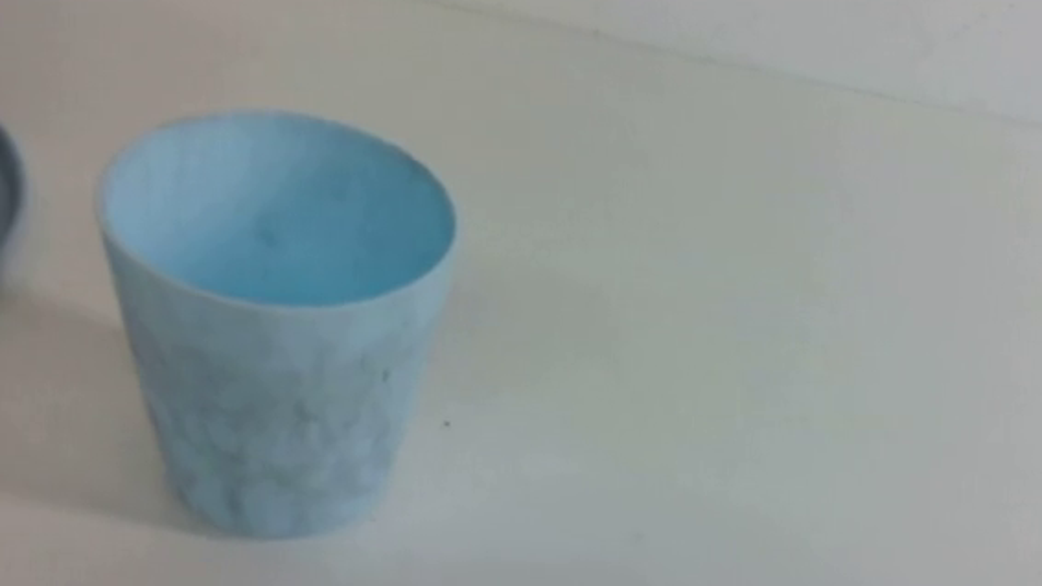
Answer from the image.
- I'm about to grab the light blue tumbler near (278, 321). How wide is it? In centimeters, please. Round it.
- About 7 cm, judging by the image.
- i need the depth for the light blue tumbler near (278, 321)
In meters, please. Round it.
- 0.22 m.
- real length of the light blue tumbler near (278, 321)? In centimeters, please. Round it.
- 10 cm or so.
